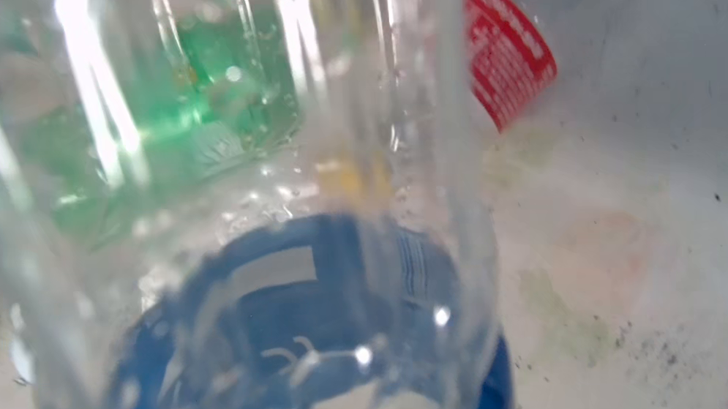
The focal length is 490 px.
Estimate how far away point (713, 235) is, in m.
0.225
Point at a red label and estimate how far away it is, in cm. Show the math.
Location: (511, 58)
Opposite edges: (471, 62), (531, 22)
Apparent size = sqrt((531 - 471)^2 + (62 - 22)^2) = 72 px
Real size ≈ 2.6 cm
Depth = focal length * real size / apparent size = 490 * 2.6 / 72 = 17.7 cm
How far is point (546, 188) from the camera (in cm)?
23.7
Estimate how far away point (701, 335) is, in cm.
22.5
